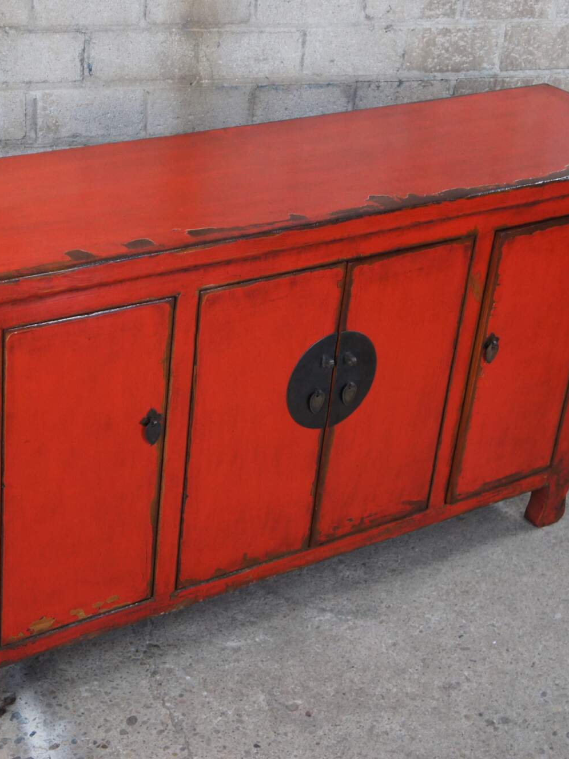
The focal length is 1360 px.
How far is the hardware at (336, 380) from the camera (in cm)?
256.5
